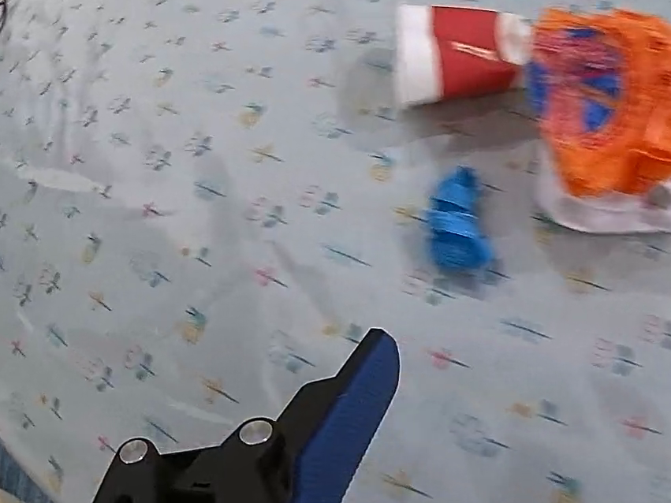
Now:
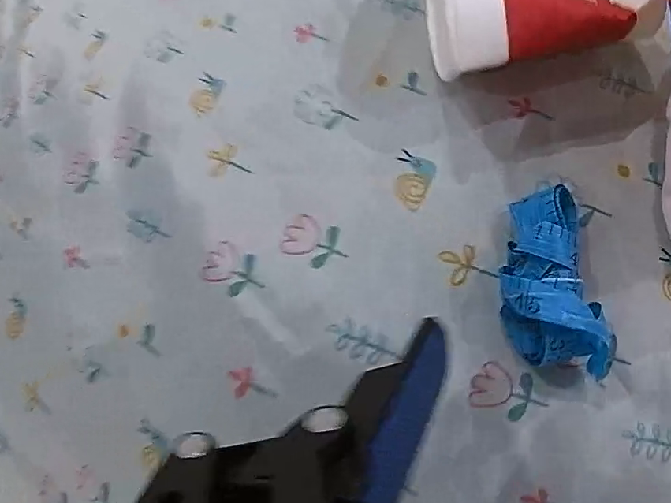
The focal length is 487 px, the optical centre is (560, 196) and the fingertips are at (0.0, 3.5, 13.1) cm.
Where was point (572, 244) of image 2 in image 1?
[470, 197]
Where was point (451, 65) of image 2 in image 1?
[403, 101]
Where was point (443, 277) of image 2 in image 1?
[394, 221]
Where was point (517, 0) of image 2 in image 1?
[447, 62]
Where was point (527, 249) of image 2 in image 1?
[442, 198]
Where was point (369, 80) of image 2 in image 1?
[357, 110]
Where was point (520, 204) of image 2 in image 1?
[444, 180]
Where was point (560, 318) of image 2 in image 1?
[456, 232]
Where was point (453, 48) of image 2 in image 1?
[405, 91]
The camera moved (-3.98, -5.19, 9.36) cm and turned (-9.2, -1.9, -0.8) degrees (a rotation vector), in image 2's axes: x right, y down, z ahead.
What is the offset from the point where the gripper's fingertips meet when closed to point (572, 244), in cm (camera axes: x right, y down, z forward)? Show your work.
Match in image 1: (470, 197)
Lens distortion: small
Without the rotation = (470, 197) rotated by (9.2, 1.9, 0.8) degrees = (486, 117)
Shift in y = 117 - 244 = -127 px
Pixels from centre = 117 - 196 = -79 px
Depth = (focal length · move down - pixels from centre · move ahead) / shift = (487 · (-5.19) - (-79) · 9.36) / (-127) = (-2527.53 - (-739.44)) / (-127) = -1788.09 / (-127) = 14.1 cm
Right of the camera = (x - centre x) · depth / focal length = (572 - 560) · 14.1 / 487 = 0.3 cm
Down from the camera = (y - centre y) · depth / focal length = (244 - 196) · 14.1 / 487 = 1.4 cm
From the fingertips = (right, down, depth) - fingertips = (0.3, 1.4, 14.1) - (0.0, 3.5, 13.1) = (0.3, -2.1, 1.0) cm
Between the fingers? no
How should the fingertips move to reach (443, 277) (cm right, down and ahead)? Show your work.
Match in image 1: (394, 221)
Lens distortion: small
Without the rotation = (394, 221) rotated by (9.2, 1.9, 0.8) degrees = (411, 141)
Shift in y = 141 - 277 = -136 px
Pixels from centre = 141 - 196 = -55 px
Depth = (focal length · move down - pixels from centre · move ahead) / shift = (487 · (-5.19) - (-55) · 9.36) / (-136) = (-2527.53 - (-514.8)) / (-136) = -2012.73 / (-136) = 14.8 cm
Right of the camera ≈ -3.7 cm
Down from the camera ≈ 2.6 cm
From the fingertips = (right, down, depth) - fingertips = (-3.7, 2.6, 14.8) - (0.0, 3.5, 13.1) = (-3.7, -0.9, 1.7) cm
Between the fingers? no
